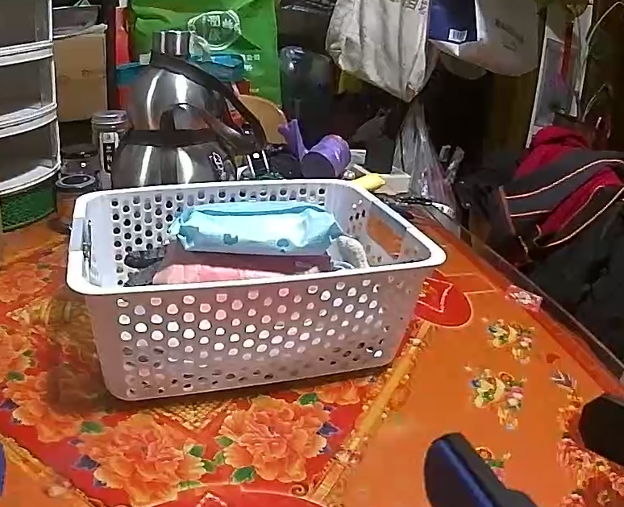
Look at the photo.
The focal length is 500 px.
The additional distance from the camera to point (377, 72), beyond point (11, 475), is 72.6 centimetres.
